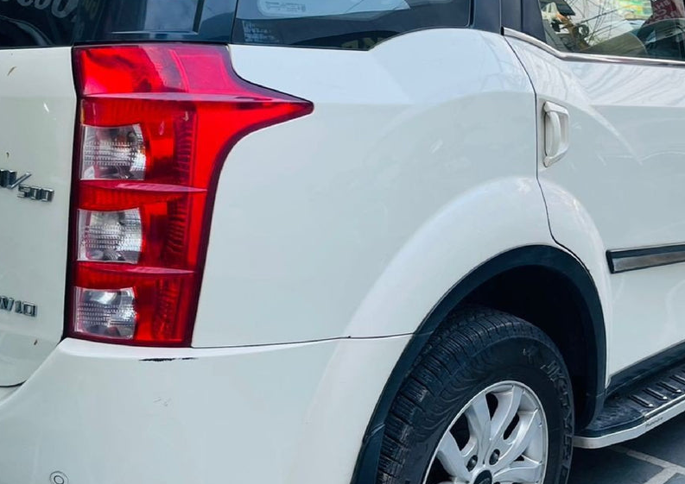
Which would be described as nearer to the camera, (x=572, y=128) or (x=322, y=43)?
(x=322, y=43)

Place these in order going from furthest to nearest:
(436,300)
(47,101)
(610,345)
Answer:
(610,345) → (436,300) → (47,101)

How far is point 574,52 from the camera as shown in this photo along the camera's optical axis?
2.60 m

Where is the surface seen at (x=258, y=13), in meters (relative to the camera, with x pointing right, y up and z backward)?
(-0.15, 0.42, -1.87)

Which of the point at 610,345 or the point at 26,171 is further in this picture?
the point at 610,345

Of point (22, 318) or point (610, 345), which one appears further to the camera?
point (610, 345)

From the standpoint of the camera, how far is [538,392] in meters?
2.49

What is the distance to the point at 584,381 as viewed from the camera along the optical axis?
274cm

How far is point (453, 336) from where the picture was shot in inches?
88.4

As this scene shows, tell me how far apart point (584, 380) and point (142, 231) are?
1.43m

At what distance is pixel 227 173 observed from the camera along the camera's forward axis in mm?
1756

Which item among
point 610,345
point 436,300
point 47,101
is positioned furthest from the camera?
point 610,345

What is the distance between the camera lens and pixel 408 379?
215 centimetres

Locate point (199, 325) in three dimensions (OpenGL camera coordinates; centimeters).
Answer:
(-24, -14, -178)

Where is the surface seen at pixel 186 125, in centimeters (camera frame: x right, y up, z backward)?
(-26, 20, -174)

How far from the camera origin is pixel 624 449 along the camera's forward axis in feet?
12.0

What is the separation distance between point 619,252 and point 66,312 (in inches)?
60.2

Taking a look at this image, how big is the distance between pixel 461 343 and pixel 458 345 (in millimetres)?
10

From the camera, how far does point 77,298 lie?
178cm

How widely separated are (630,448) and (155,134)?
250cm

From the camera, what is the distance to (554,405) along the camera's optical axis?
2.55 meters

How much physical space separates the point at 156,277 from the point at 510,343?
3.05ft

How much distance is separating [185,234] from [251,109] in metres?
0.24
